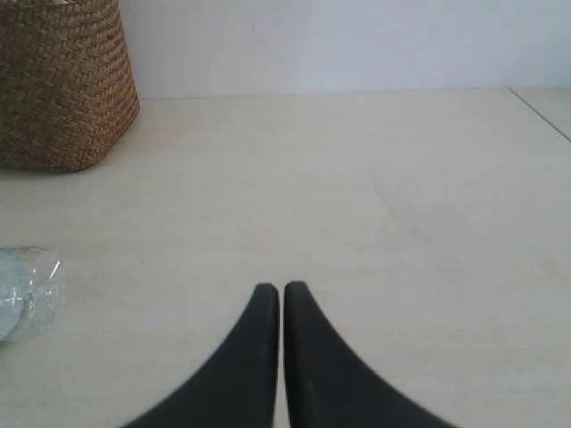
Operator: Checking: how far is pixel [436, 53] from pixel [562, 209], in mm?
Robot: 311 millimetres.
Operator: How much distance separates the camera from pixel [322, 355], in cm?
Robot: 8.0 centimetres.
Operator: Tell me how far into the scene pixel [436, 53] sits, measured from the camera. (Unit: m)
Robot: 0.647 metres.
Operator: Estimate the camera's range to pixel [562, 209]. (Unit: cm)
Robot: 43.5 centimetres.
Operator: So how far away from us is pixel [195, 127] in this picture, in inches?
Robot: 23.4 inches.
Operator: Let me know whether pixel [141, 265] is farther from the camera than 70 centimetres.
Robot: No.
